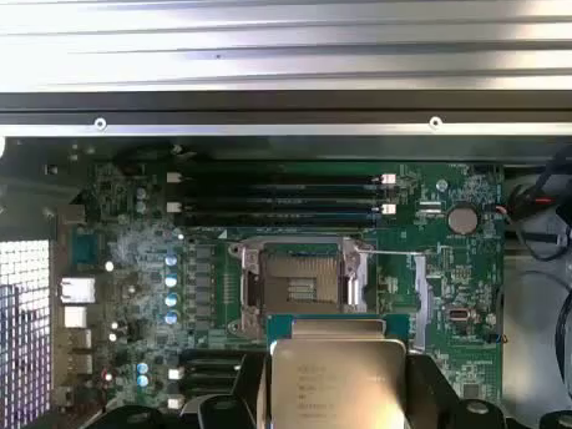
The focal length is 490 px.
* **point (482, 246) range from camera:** 0.34 m
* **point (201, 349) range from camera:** 0.35 m
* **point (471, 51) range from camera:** 0.37 m
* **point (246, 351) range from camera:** 0.35 m
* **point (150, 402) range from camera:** 0.35 m
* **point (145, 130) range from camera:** 0.20 m
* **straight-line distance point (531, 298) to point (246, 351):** 0.21 m
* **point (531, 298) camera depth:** 0.35 m
